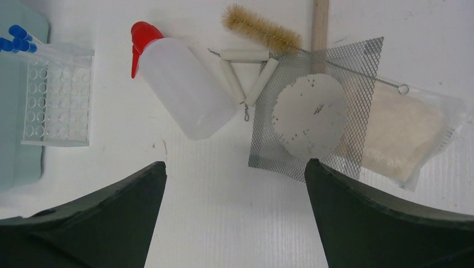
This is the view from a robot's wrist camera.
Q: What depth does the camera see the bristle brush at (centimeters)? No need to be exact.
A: Approx. 26 cm.
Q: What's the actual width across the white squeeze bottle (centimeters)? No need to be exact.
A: Approx. 6 cm.
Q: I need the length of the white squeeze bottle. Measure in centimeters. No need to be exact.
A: Approx. 15 cm.
